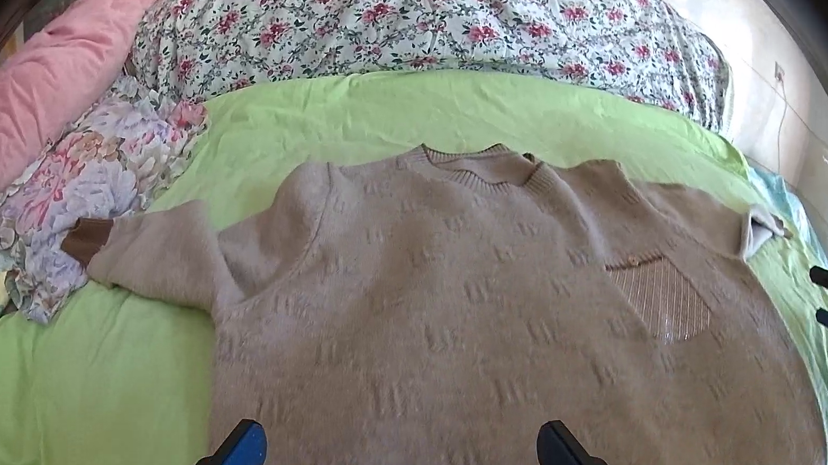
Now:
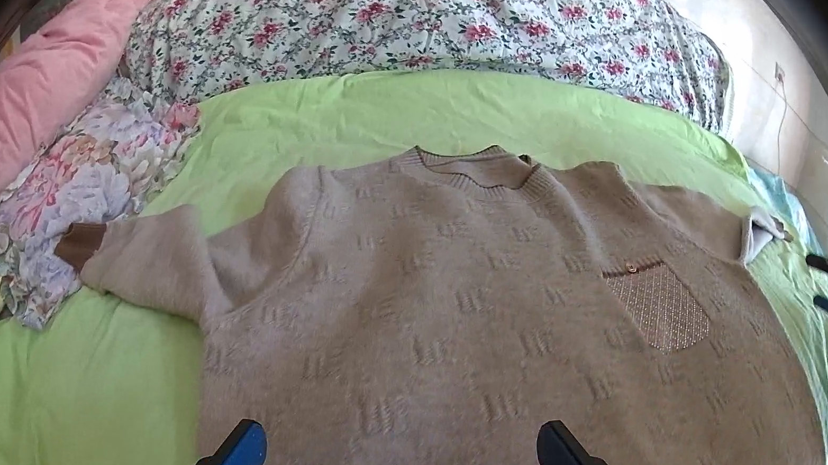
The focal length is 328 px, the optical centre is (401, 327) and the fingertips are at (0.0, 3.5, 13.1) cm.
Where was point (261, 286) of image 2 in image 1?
[272, 277]
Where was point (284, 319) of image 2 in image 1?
[296, 308]
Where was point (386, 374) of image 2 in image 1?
[399, 360]
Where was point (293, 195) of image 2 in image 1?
[304, 190]
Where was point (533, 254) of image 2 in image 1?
[538, 248]
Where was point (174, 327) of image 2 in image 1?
[185, 318]
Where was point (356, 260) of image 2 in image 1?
[366, 253]
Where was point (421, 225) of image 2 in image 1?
[429, 220]
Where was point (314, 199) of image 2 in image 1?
[324, 194]
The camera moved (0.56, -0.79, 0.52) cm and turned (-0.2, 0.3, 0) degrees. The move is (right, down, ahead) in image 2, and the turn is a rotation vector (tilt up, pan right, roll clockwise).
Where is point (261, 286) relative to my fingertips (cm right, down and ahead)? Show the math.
Match in image 1: (272, 277)
Lens distortion: too large to triangulate
Depth by eye ≈ 21.7 cm
Right of the camera ≈ -9.9 cm
Down from the camera ≈ -2.9 cm
Offset = (right, down, depth) − fingertips = (-9.9, -2.9, 21.7) − (0.0, 3.5, 13.1) = (-9.9, -6.4, 8.6) cm
Between the fingers? no
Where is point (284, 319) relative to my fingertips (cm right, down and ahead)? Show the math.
Match in image 1: (296, 308)
Lens distortion: small
With the camera's turn undone = (296, 308) rotated by (0.2, -0.3, 0) degrees = (294, 307)
Shift in y = 307 − 319 = -12 px
Pixels from centre = 307 − 327 = -20 px
Depth = (focal length × move down − pixels from centre × move ahead) ÷ shift = (328 × (-0.79) − (-20) × 0.52) ÷ (-12) = (-259.12 − (-10.4)) ÷ (-12) = -248.72 ÷ (-12) = 20.7 cm
Right of the camera ≈ -7.7 cm
Down from the camera ≈ -0.5 cm
Offset = (right, down, depth) − fingertips = (-7.7, -0.5, 20.7) − (0.0, 3.5, 13.1) = (-7.7, -4.0, 7.6) cm
Between the fingers? no
